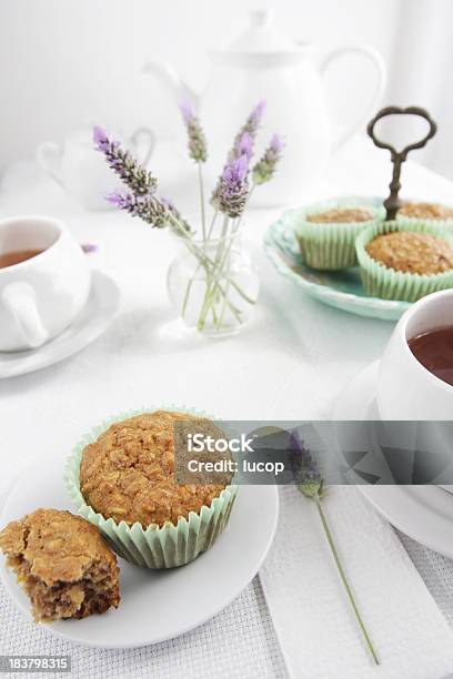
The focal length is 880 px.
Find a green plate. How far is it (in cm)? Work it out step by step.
Pixel: (324, 280)
Endpoints: (264, 234), (396, 320)
Apparent span = sqrt((396 - 264)^2 + (320 - 234)^2) = 158 px
Actual span: about 10.9 cm
Depth = focal length * actual span / apparent span = 880 * 10.9 / 158 = 60.7 cm
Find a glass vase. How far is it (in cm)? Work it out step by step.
Pixel: (213, 285)
Endpoints: (205, 240), (222, 335)
Apparent span = sqrt((222 - 205)^2 + (335 - 240)^2) = 97 px
Actual span: about 6.2 cm
Depth = focal length * actual span / apparent span = 880 * 6.2 / 97 = 56.2 cm
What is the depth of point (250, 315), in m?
0.57
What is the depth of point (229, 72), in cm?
69.6
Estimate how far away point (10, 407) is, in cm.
50.2
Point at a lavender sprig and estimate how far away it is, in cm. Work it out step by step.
Pixel: (318, 493)
Endpoints: (293, 431), (378, 664)
Apparent span = sqrt((378 - 293)^2 + (664 - 431)^2) = 248 px
Actual span: about 12.3 cm
Depth = focal length * actual span / apparent span = 880 * 12.3 / 248 = 43.6 cm
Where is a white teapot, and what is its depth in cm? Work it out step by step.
Pixel: (282, 99)
Endpoints: (151, 61), (346, 139)
Apparent span = sqrt((346 - 151)^2 + (139 - 61)^2) = 210 px
Actual span: about 16.8 cm
Depth = focal length * actual span / apparent span = 880 * 16.8 / 210 = 70.4 cm
